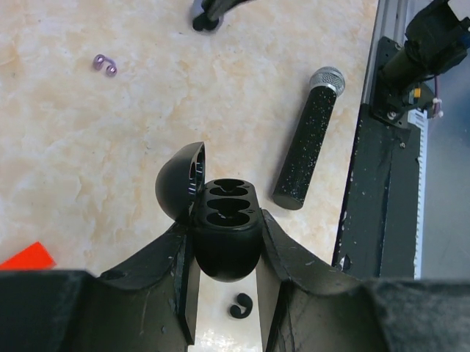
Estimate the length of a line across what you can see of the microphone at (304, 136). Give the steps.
Actual span ~ 3.7 cm
Edge pixels: (295, 133), (322, 142)
Span in the image = sqrt((322 - 295)**2 + (142 - 133)**2) = 28 px
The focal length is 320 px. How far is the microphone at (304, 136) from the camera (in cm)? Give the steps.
Depth = focal length * actual span / span in the image = 320 * 3.7 / 28 = 42.3 cm
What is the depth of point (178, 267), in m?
0.08
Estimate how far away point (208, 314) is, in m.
0.33
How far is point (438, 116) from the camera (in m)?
0.56
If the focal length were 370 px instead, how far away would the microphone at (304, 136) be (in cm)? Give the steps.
Depth = focal length * actual span / span in the image = 370 * 3.7 / 28 = 48.9 cm
